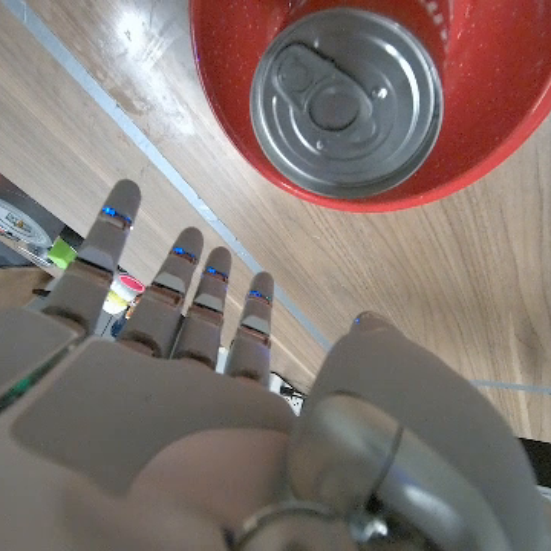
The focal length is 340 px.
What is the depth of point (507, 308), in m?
0.331
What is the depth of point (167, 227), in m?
0.417
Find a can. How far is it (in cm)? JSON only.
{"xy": [348, 83], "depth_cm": 11.6}
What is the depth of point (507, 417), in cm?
54.0
